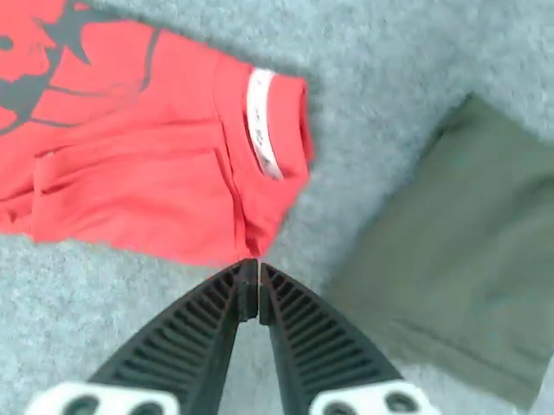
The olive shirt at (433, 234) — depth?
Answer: 0.248 m
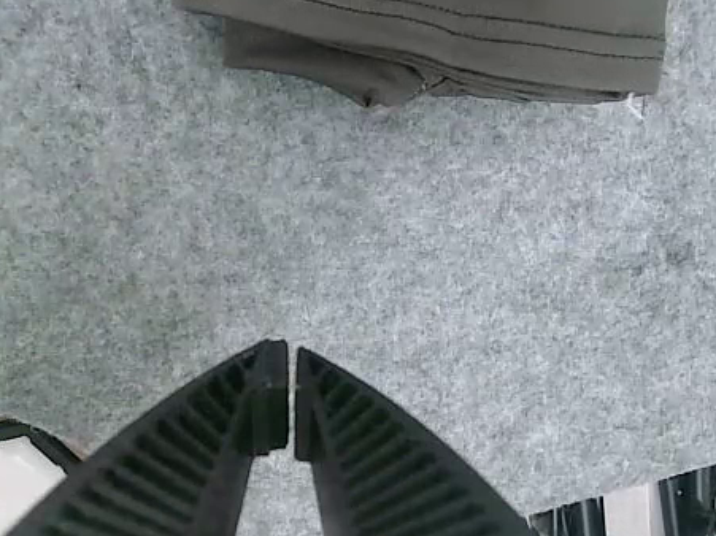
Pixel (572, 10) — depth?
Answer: 0.227 m
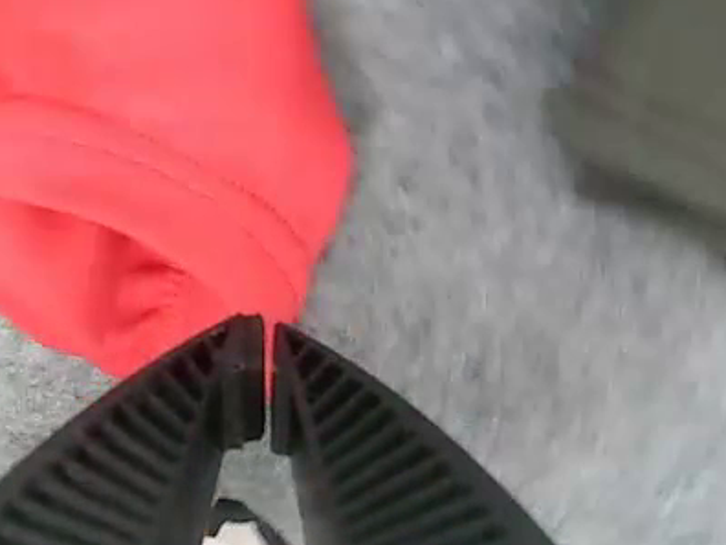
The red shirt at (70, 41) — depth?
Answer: 0.189 m
